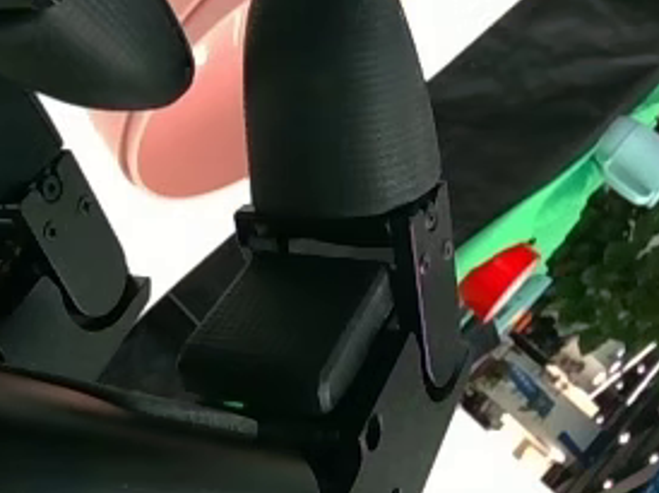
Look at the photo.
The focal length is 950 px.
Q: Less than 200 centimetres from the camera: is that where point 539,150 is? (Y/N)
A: Y
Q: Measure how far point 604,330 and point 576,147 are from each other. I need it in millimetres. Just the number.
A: 3102
